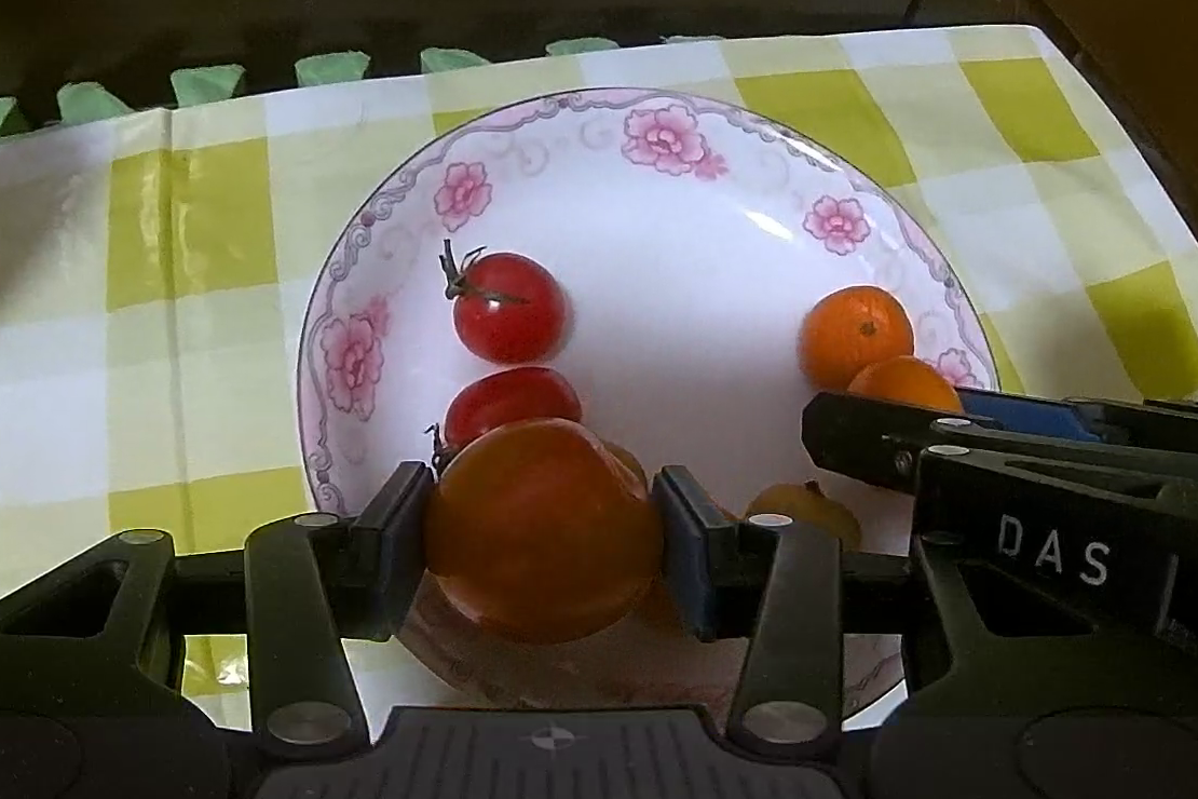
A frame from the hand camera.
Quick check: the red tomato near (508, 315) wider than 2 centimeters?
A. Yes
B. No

A

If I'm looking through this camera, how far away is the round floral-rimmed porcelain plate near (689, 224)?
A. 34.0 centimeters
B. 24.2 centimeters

B

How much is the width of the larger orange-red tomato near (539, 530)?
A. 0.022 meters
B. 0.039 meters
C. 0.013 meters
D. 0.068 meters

B

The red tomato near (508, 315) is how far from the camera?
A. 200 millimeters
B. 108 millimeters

A

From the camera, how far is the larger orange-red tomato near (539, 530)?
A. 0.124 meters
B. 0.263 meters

A

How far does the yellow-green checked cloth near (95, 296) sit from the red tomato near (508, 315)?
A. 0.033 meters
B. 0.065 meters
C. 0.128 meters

C

